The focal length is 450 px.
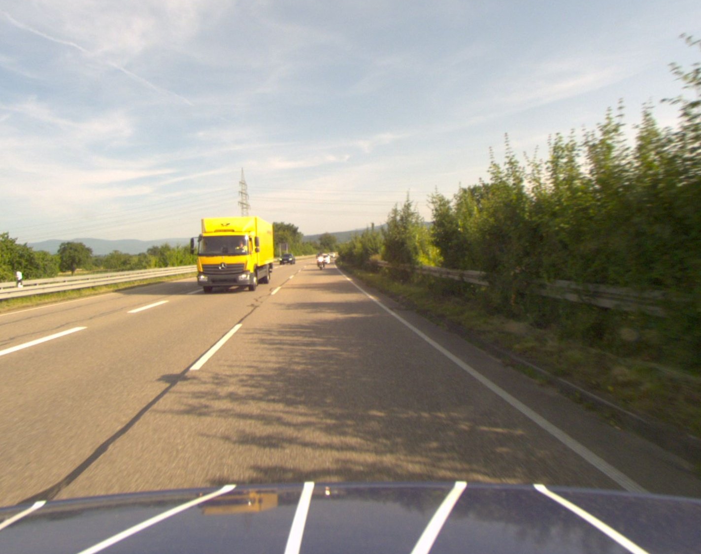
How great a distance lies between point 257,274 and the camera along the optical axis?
20104 mm

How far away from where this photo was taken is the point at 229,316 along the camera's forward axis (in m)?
12.3

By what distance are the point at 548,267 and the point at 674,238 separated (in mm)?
2252

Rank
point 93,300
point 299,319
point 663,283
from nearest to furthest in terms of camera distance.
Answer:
point 663,283
point 299,319
point 93,300

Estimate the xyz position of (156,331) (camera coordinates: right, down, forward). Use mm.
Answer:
(-4574, 1259, 10143)

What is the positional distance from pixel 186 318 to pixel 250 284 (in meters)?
6.50

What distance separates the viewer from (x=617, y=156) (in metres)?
5.88

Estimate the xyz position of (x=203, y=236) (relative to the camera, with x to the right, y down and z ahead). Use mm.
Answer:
(-6715, -1843, 19586)

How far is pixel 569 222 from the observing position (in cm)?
624

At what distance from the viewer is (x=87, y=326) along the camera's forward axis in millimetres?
11103

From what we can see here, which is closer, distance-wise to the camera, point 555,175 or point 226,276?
point 555,175

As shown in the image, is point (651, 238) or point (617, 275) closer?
point (651, 238)

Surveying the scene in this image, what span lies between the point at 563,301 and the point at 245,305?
10.8 m

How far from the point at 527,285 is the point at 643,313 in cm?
238

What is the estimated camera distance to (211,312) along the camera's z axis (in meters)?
13.3

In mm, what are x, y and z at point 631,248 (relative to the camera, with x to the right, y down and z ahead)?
(3191, -332, 5478)

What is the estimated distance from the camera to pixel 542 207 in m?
7.64

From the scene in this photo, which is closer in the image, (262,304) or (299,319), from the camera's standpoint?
(299,319)

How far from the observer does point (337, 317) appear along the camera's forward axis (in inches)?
459

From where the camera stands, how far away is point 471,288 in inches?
441

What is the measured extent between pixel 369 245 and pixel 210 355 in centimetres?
2442

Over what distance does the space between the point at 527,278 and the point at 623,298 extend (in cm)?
208

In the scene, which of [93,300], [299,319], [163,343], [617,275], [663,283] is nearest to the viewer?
[663,283]
